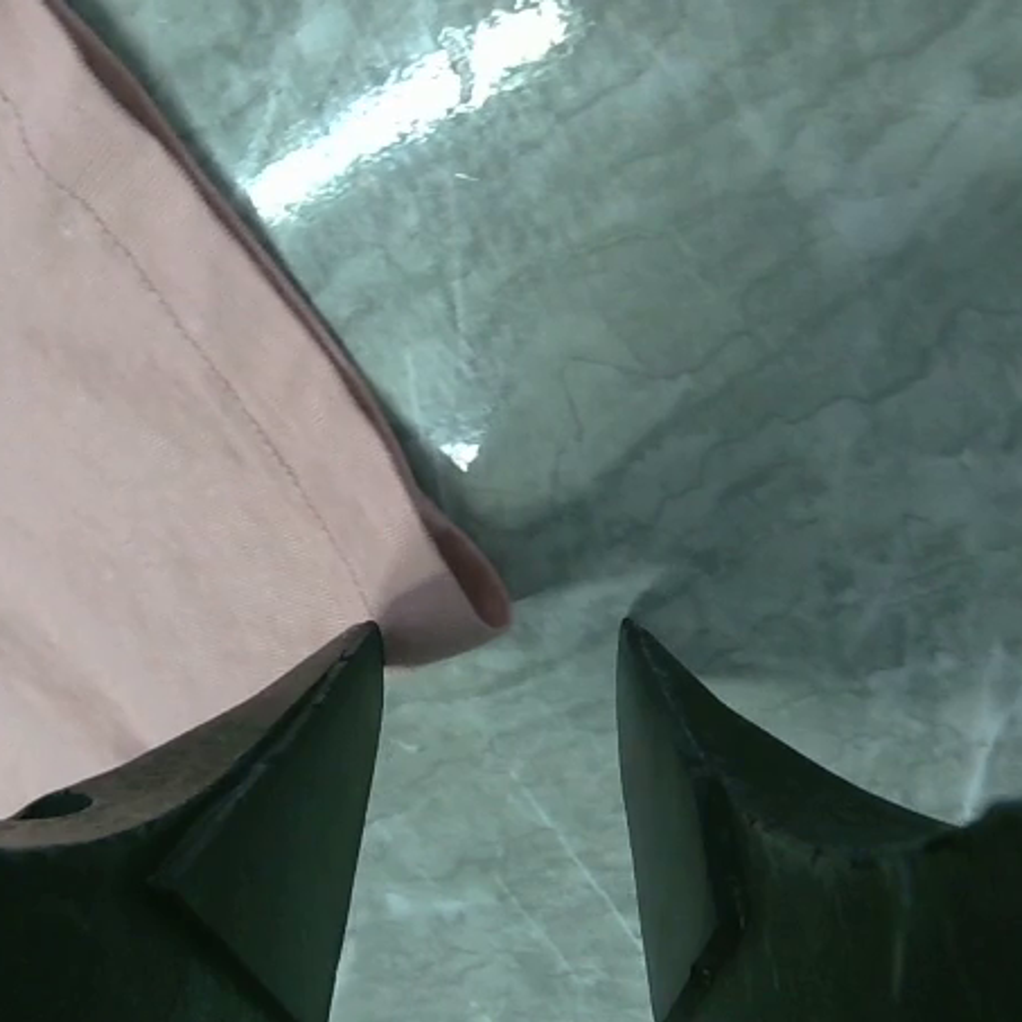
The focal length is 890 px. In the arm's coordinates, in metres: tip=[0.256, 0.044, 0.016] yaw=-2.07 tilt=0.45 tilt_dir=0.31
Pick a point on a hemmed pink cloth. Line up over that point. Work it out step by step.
Hemmed pink cloth: pixel (100, 483)
Going straight down, the gripper lands at: (510, 624)
Gap right in the picture ≈ -0.084 m
Gap up in the picture ≈ 0.014 m
Picture right, in the arm's axes = (cos(yaw), sin(yaw)) = (cos(-2.07), sin(-2.07)) = (-0.479, -0.878)
Picture up, in the arm's axes = (-sin(yaw), cos(yaw)) = (0.878, -0.479)
Move = gap right × picture right + gap up × picture up = -0.084 × (-0.479, -0.878) + 0.014 × (0.878, -0.479) = (0.053, 0.067) m
New position = tip + move = (0.256, 0.044) + (0.053, 0.067) = (0.309, 0.111) m
Length of the move = √(0.053² + 0.067²) = 0.085 m
Lined up to begin with (within 0.02 m)? 0.085 ≥ 0.02, so no
